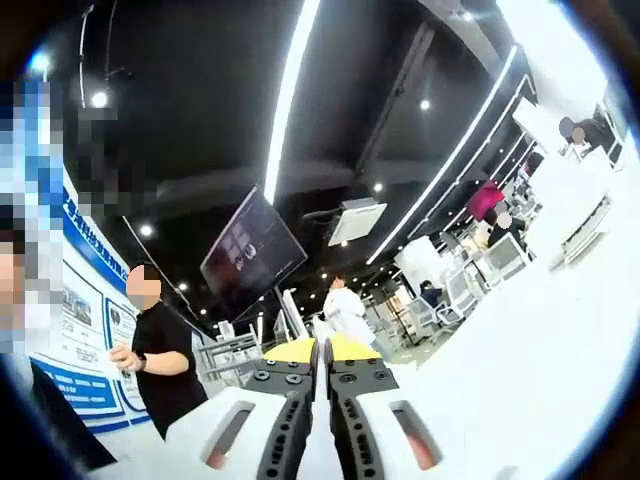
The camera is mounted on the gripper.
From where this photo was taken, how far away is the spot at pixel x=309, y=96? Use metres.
Roughly 1.848 metres.
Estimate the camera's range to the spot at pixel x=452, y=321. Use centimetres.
Roughly 243.6 centimetres.
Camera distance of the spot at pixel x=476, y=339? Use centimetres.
Roughly 42.4 centimetres.
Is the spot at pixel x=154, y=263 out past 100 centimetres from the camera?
Yes.
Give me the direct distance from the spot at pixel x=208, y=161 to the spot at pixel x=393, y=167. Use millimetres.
Roughly 2769 millimetres.
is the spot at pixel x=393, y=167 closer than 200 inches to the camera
Yes.
